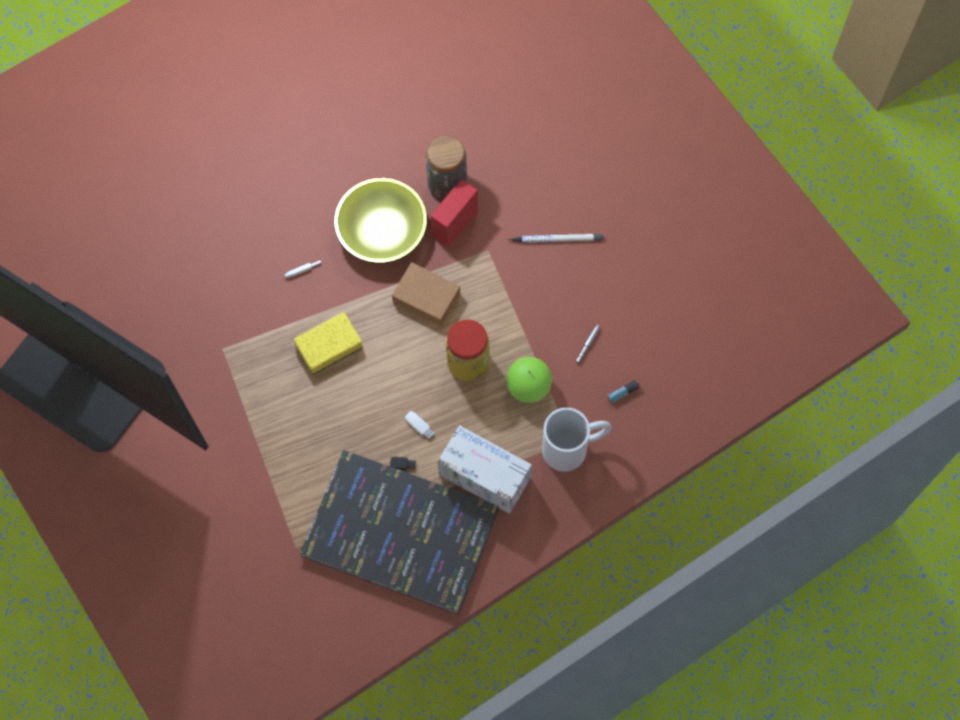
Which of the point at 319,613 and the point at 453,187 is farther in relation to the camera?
the point at 453,187

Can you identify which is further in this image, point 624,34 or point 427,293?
point 624,34

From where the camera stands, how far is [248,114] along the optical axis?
2674mm

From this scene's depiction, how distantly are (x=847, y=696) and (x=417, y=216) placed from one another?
47.78 inches

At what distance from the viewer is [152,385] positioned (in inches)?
85.89

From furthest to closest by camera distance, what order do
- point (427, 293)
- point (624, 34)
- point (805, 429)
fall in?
point (805, 429) > point (624, 34) > point (427, 293)

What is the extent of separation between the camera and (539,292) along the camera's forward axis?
8.404ft

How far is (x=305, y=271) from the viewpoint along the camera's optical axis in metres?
2.572

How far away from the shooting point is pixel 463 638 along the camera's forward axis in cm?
304.8

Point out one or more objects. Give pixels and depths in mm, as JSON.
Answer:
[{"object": "sponge", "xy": [328, 343], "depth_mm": 2505}, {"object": "USB stick", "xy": [419, 425], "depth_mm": 2480}]

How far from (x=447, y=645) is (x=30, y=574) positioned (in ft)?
2.618

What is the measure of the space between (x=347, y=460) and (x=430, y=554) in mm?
190

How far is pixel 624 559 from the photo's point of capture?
10.156 ft

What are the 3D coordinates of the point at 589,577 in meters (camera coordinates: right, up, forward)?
(0.205, -0.408, 3.085)

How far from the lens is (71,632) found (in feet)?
10.037

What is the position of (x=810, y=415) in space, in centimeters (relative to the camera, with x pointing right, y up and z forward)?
(64.1, -10.8, 318.9)

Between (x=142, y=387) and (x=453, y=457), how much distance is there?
461mm

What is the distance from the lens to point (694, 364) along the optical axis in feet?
8.262
